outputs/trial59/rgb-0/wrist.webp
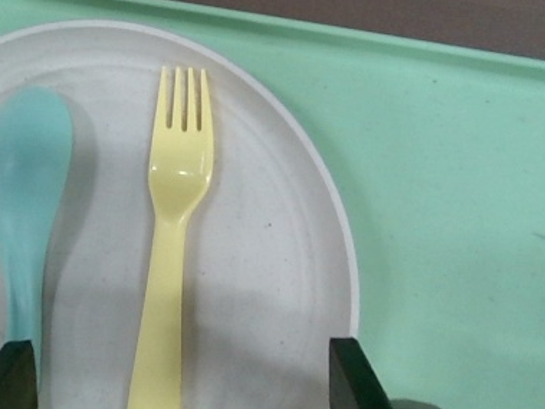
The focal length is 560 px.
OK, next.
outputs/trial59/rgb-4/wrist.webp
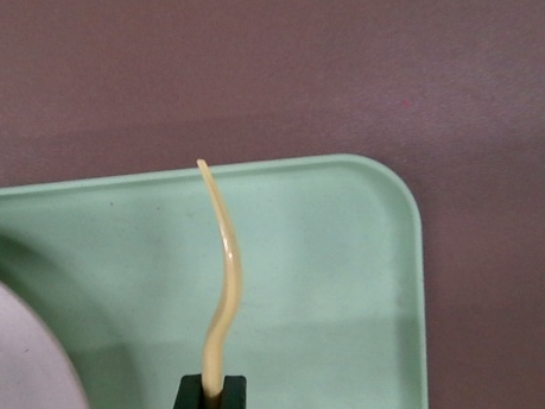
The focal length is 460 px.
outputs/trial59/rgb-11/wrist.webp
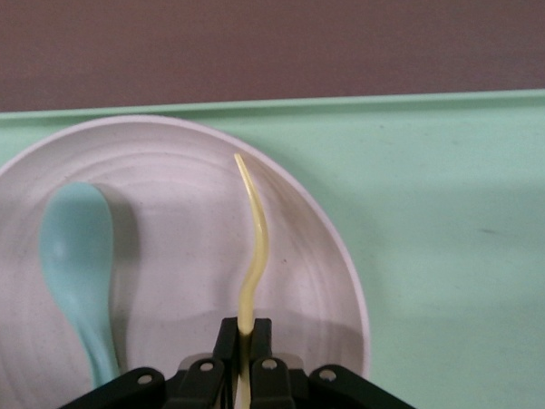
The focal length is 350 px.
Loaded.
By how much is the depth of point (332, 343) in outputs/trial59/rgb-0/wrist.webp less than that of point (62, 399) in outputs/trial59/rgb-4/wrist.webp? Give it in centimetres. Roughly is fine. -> 5
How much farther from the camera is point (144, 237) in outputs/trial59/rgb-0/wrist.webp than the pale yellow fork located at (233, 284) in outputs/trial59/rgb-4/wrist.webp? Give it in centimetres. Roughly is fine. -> 6
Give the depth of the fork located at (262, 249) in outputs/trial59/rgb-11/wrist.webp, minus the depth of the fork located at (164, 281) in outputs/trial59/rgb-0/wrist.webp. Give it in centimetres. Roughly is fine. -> -5
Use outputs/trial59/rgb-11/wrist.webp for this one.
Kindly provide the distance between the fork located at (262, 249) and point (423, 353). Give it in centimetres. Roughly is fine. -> 9
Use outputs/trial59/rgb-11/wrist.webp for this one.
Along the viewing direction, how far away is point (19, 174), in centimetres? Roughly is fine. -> 16
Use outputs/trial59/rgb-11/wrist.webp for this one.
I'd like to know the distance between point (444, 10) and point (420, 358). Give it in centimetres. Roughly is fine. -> 17
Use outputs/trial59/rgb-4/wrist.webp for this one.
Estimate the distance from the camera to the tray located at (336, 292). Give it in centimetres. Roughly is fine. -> 21
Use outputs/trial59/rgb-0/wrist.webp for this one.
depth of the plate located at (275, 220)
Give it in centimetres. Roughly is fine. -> 22
